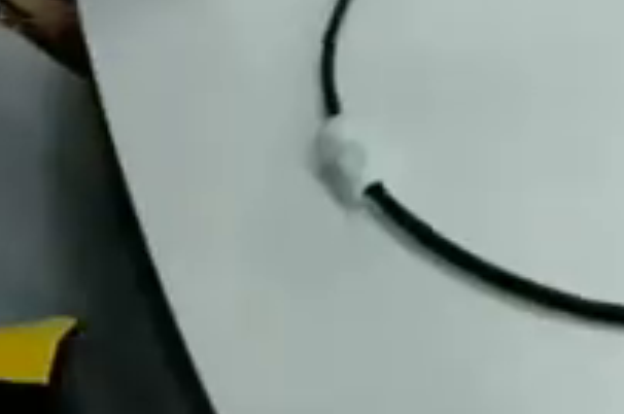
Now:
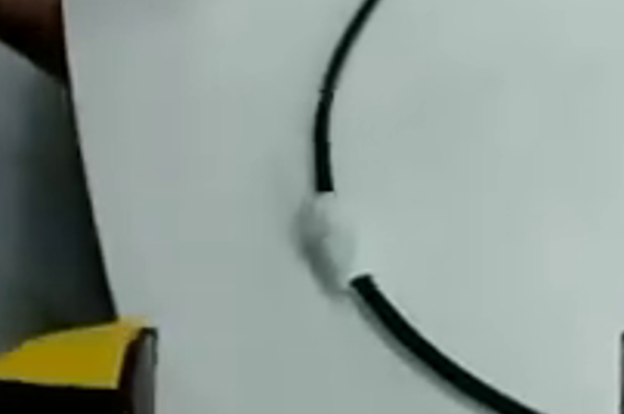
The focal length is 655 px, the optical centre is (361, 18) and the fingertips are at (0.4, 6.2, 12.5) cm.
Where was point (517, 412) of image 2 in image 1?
[532, 290]
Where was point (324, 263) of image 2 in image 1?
[339, 179]
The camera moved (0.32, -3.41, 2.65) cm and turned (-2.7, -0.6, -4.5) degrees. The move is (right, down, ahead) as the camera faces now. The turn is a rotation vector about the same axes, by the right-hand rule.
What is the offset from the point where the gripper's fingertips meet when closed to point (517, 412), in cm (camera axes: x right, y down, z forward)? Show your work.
In image 1: (532, 290)
Lens distortion: too large to triangulate
Estimated depth ~ 16.7 cm
Right of the camera ~ 4.7 cm
Down from the camera ~ 11.8 cm
Offset = (right, down, depth) - fingertips = (4.7, 11.8, 16.7) - (0.4, 6.2, 12.5) = (4.3, 5.6, 4.2) cm
Between the fingers? no
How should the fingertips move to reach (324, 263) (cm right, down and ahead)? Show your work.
In image 1: (339, 179)
Lens distortion: large, but it mostly cancels out here
Without the rotation = (339, 179) rotated by (2.7, 0.6, 4.5) degrees = (335, 145)
Parallax in y = 145 - 263 = -118 px
Pixels from centre = 145 - 18 = 127 px
Depth = (focal length * move down - pixels from centre * move ahead) / parallax = (655 * (-3.41) - 127 * 2.65) / (-118) = (-2233.55 - 336.55) / (-118) = -2570.1 / (-118) = 21.8 cm
Right of the camera ~ -1.3 cm
Down from the camera ~ 8.6 cm
Offset = (right, down, depth) - fingertips = (-1.3, 8.6, 21.8) - (0.4, 6.2, 12.5) = (-1.7, 2.4, 9.3) cm
Between the fingers? no
